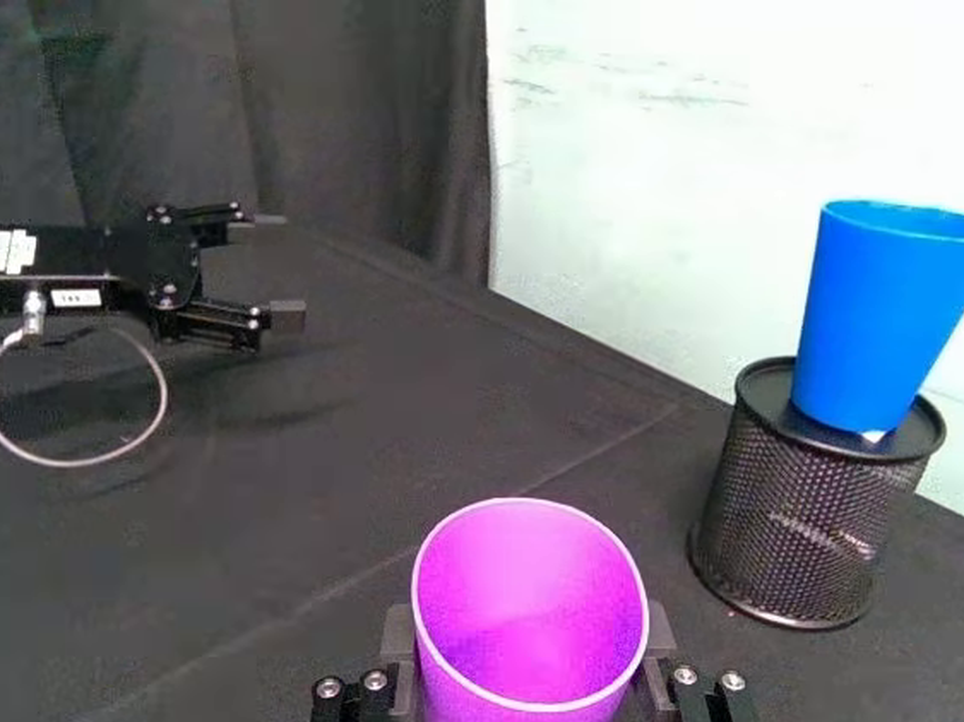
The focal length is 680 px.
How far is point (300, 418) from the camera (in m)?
0.441
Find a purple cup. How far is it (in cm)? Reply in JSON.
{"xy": [528, 589], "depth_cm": 17.5}
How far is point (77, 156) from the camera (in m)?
0.686
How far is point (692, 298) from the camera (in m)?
0.800
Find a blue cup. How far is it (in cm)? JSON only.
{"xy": [899, 272], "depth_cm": 23.4}
